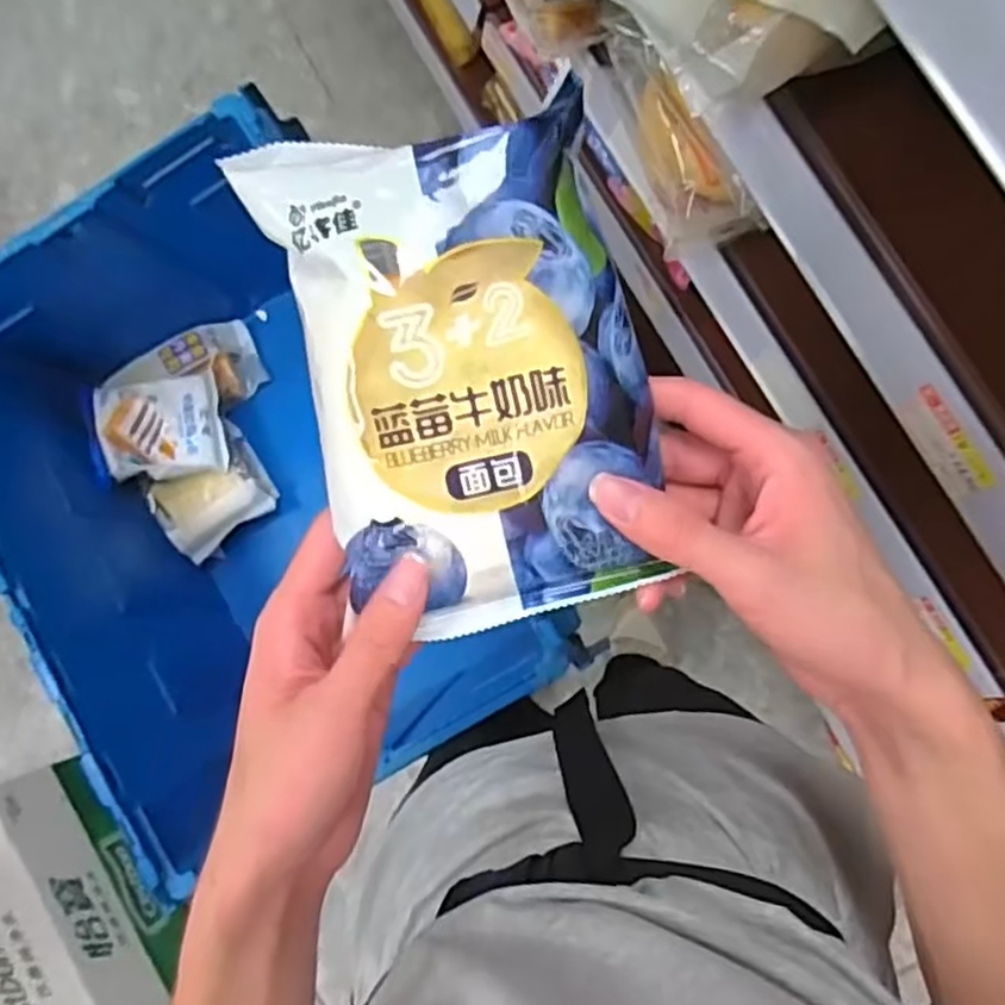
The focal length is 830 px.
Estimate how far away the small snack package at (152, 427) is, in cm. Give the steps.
Edge pixels: (96, 441), (223, 423)
Real size ≈ 14.3 cm
Apparent size = sqrt((223 - 96)^2 + (441 - 423)^2) = 128 px
Distance from the camera = focal length * real size / apparent size = 830 * 14.3 / 128 = 92.7 cm
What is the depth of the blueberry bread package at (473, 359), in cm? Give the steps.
Edge pixels: (405, 146), (513, 623)
Real size ≈ 17.9 cm
Apparent size = sqrt((513 - 405)^2 + (623 - 146)^2) = 489 px
Distance from the camera = focal length * real size / apparent size = 830 * 17.9 / 489 = 30.4 cm
